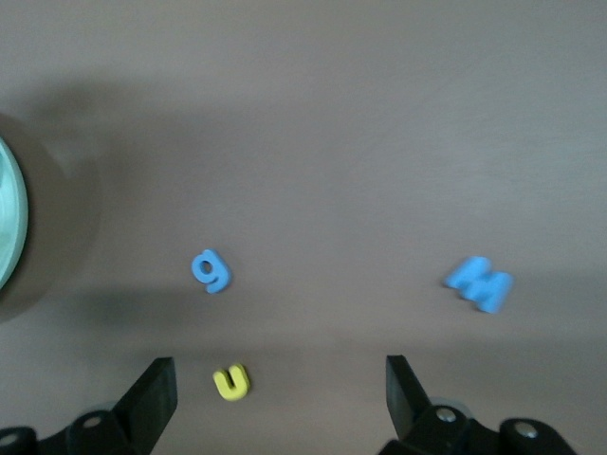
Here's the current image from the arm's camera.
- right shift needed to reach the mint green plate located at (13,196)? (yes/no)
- No.
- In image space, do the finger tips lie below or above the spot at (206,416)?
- Above.
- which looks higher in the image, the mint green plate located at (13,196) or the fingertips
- The mint green plate located at (13,196).
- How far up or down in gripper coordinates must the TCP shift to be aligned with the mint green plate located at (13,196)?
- 7.0 cm up.
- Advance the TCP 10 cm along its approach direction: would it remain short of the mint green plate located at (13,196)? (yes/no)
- Yes.
